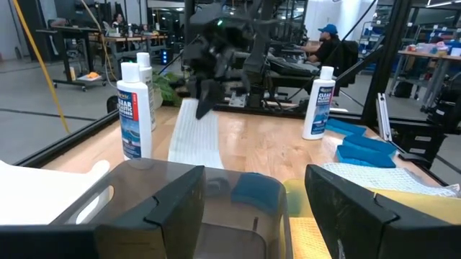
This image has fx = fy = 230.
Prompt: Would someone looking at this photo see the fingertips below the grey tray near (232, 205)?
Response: No

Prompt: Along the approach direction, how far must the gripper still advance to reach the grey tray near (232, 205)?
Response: Approximately 0.146m

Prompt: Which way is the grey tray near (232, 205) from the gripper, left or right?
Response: Left

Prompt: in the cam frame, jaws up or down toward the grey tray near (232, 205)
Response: Down

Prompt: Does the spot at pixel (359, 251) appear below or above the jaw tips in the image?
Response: Below

